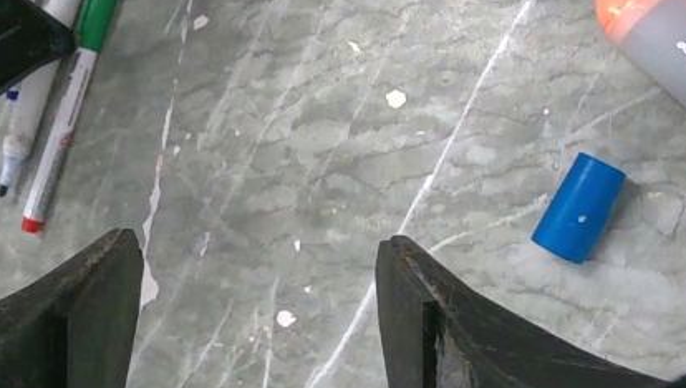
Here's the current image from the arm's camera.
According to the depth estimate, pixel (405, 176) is 10.4 inches from the camera.
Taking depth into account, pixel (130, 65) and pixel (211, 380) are 6.2 inches apart.
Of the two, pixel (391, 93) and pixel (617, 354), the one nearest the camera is pixel (617, 354).
